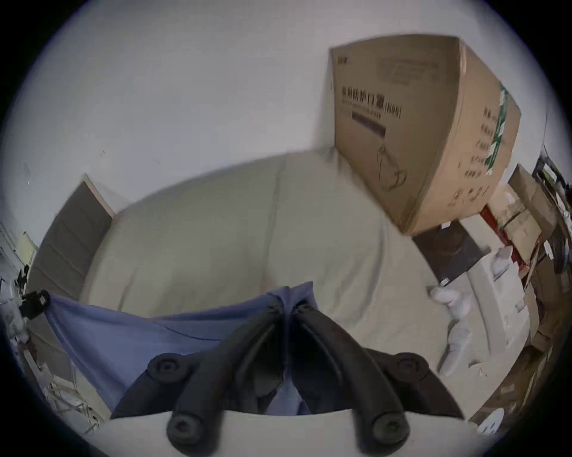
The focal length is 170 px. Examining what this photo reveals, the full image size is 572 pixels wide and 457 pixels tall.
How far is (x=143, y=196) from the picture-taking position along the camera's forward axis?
0.791 meters

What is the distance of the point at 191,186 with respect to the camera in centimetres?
73.0

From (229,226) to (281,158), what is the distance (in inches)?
17.11

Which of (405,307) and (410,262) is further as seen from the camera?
(410,262)

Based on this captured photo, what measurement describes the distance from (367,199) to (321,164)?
0.896 ft

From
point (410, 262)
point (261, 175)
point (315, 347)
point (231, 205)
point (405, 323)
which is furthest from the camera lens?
point (261, 175)

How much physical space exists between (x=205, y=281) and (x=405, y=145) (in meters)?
0.615

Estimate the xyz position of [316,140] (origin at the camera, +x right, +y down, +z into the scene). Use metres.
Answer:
(0.153, -0.442, 0.765)

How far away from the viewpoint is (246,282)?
0.385 m

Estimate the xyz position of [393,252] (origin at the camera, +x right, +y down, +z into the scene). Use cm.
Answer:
(27.6, 6.0, 37.6)

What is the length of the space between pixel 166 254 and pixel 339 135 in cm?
86.5

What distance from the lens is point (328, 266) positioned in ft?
1.258

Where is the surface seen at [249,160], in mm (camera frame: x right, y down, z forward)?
(-181, -344, 790)

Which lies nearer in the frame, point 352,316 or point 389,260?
point 352,316

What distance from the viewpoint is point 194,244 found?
1.594ft

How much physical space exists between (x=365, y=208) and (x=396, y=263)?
198 mm

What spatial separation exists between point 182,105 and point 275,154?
51.2 cm

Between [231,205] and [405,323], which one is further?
[231,205]

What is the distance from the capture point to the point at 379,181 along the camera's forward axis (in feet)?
1.579

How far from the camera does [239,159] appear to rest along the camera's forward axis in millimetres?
778

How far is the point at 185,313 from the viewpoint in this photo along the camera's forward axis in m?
0.341

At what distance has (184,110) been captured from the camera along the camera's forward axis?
1.750 feet

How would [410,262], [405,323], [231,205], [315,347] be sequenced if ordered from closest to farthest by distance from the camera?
[315,347] < [405,323] < [410,262] < [231,205]
